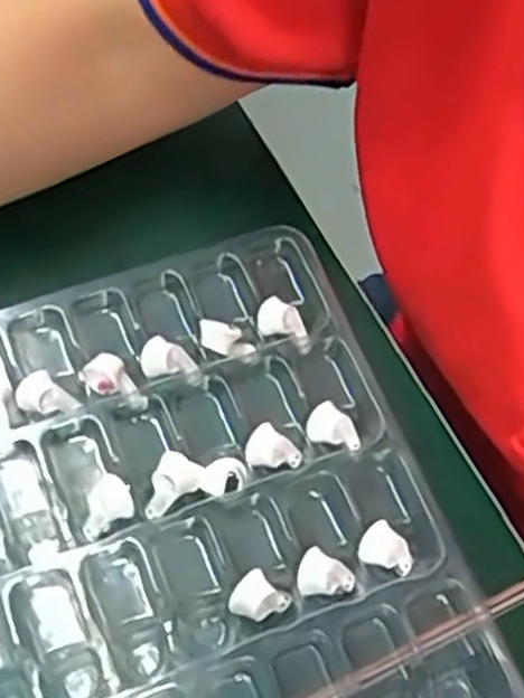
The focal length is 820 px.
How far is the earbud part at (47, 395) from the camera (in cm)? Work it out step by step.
Endpoints: (16, 402), (79, 402)
Physical size ≈ 2.4 cm
Size in pixels = 79 − 16 = 63 px
Depth = focal length × physical size ÷ size in pixels = 820 × 2.4 ÷ 63 = 31.2 cm
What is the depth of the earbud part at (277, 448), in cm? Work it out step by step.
Endpoints: (244, 453), (301, 453)
Physical size ≈ 2.1 cm
Size in pixels = 301 − 244 = 57 px
Depth = focal length × physical size ÷ size in pixels = 820 × 2.1 ÷ 57 = 30.2 cm
